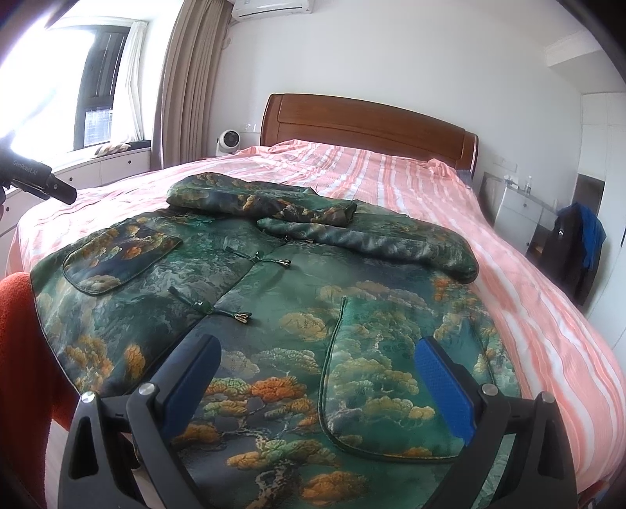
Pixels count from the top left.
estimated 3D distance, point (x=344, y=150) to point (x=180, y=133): 1.63m
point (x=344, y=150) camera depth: 1.68m
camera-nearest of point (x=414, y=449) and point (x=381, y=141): point (x=414, y=449)
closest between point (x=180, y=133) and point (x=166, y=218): point (x=166, y=218)
